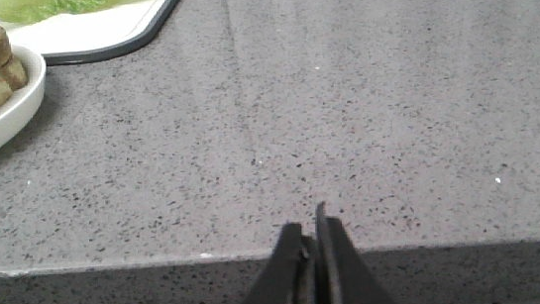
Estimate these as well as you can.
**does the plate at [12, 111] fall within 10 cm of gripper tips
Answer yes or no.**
no

